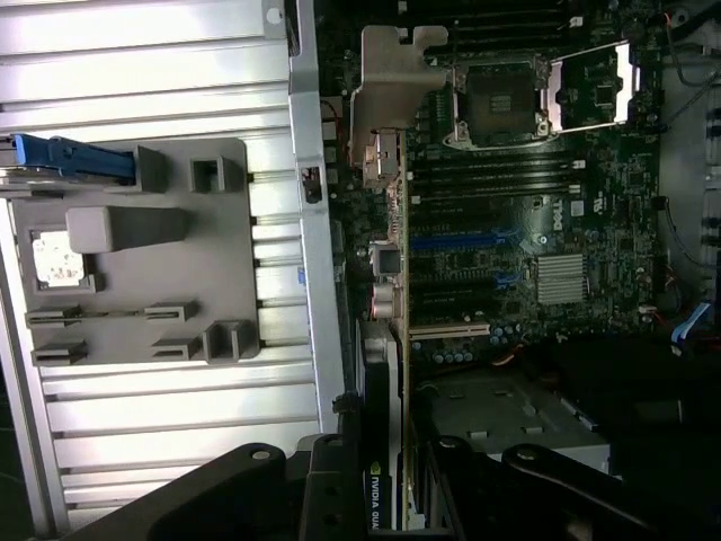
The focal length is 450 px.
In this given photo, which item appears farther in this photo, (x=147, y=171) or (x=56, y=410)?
(x=56, y=410)

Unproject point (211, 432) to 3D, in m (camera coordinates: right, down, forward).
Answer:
(-0.150, 0.158, 0.447)

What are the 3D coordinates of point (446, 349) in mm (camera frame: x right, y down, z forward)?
(82, 69, 415)

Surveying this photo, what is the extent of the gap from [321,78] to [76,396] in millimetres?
391

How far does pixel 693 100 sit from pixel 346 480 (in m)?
0.477

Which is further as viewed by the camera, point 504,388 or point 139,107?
point 139,107

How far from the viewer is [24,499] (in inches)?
18.86

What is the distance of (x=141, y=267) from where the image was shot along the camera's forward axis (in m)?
0.417

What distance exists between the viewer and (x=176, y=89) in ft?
1.310

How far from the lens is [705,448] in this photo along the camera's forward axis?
0.282 meters

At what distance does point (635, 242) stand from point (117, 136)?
0.487 metres

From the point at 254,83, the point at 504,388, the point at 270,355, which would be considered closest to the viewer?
the point at 504,388

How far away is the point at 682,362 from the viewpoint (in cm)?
33.7

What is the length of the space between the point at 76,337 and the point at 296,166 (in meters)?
0.322

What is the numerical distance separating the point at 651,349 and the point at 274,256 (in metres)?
0.338

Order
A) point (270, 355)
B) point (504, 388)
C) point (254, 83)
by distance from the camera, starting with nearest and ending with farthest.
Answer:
1. point (504, 388)
2. point (254, 83)
3. point (270, 355)

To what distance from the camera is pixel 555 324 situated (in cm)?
41.4

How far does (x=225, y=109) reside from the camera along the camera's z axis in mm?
402

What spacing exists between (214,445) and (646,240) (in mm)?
462

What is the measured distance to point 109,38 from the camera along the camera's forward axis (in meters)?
0.392

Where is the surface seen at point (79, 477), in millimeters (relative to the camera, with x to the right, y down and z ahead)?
(-290, 209, 455)

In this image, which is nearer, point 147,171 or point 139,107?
point 147,171

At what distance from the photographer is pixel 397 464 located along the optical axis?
0.448 ft
